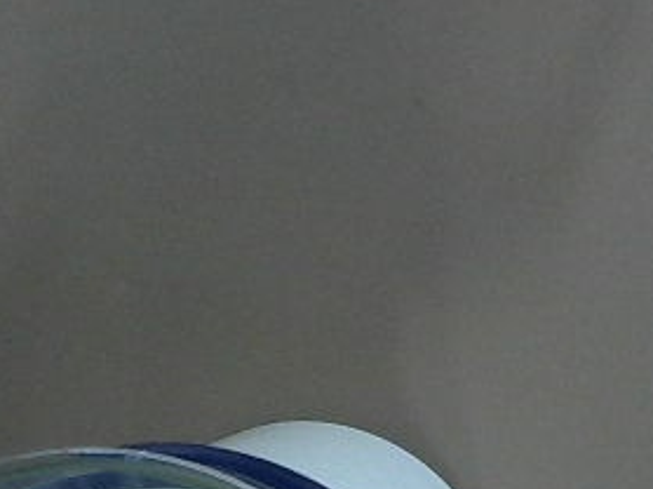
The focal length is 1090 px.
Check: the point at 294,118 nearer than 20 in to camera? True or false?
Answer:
True.
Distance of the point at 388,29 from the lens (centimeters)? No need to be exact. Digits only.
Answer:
28
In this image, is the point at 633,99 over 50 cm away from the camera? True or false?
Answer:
False.
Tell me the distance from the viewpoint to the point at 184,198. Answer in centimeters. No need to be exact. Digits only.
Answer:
29
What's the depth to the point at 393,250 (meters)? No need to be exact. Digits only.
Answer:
0.27
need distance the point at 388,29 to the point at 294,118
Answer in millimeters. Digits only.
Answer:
33
